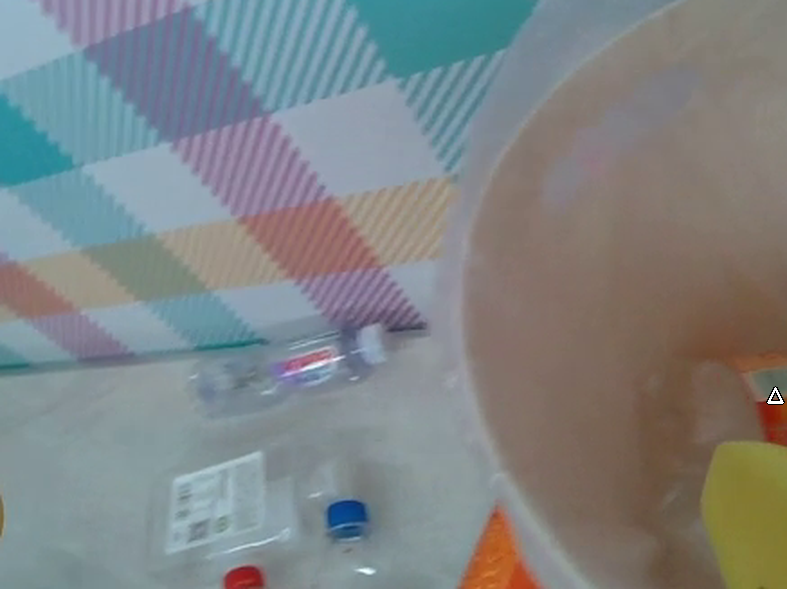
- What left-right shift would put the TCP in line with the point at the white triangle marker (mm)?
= right by 228
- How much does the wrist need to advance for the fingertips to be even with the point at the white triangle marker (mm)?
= 223
